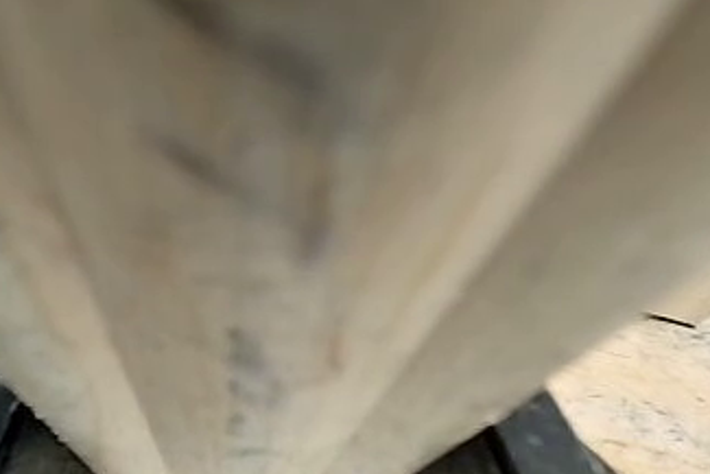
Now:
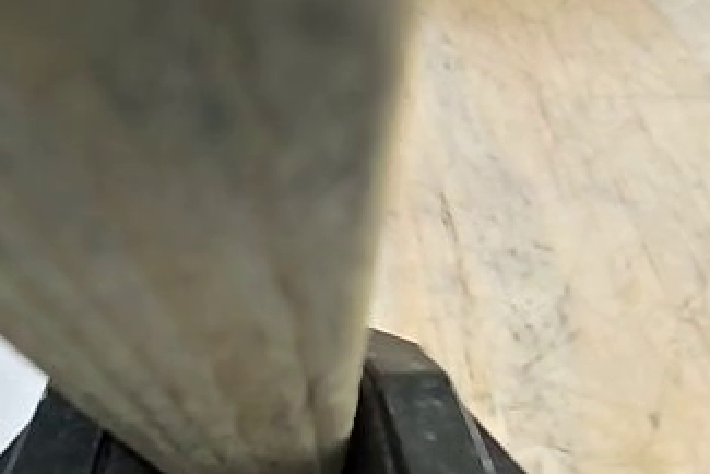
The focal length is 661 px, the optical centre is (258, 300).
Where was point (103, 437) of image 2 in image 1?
on the gripper
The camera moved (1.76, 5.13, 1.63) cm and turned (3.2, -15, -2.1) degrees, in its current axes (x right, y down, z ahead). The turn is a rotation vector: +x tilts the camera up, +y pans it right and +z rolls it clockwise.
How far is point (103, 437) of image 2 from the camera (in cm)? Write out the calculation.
Match in image 1: it moves with the camera, so can't triangulate
Depth ≈ 6.5 cm
